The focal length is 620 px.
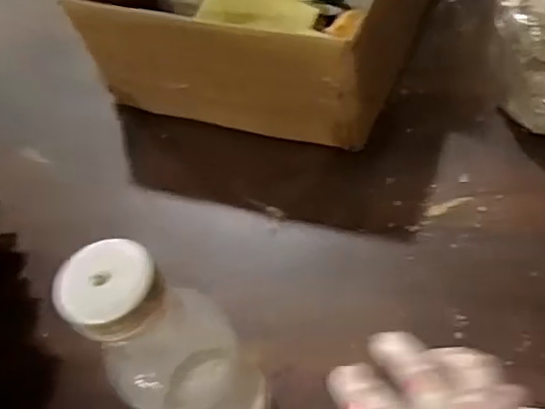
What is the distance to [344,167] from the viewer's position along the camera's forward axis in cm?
52.0

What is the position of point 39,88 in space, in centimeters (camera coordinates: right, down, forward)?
(-44.2, -22.6, 128.6)

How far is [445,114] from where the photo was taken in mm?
524

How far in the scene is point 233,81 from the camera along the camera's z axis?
496mm

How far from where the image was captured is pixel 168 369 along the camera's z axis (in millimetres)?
331

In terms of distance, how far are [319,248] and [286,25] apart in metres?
0.194

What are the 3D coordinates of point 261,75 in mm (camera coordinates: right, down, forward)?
(-6, -99, 482)

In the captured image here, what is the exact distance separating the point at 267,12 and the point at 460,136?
193 millimetres

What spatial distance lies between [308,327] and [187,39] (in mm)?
231

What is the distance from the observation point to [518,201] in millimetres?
464

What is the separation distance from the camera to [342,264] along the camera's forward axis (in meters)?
0.471

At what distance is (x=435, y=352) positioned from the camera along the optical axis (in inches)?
13.43

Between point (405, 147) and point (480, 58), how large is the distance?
0.124m

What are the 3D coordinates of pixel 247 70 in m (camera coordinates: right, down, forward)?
(-0.017, -0.103, 0.485)

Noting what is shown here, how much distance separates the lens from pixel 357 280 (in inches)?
18.25

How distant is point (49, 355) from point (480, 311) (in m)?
0.304

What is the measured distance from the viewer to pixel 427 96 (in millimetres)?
541

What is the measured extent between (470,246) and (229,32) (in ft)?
0.789

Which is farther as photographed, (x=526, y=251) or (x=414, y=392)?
(x=526, y=251)

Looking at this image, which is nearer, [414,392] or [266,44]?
[414,392]
